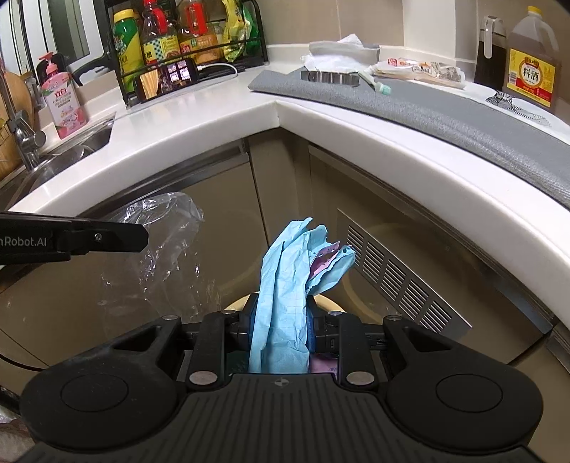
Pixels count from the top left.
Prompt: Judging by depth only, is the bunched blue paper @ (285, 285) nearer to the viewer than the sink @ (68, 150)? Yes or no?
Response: Yes

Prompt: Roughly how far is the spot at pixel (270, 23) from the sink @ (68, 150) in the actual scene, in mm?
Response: Approx. 594 millimeters

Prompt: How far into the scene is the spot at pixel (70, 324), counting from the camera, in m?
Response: Approx. 0.255 meters

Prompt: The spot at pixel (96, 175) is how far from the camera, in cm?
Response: Approx. 24.9 centimeters

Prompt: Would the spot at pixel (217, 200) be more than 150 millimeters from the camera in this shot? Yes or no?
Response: Yes

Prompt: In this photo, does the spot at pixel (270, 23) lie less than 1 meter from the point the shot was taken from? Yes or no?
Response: Yes

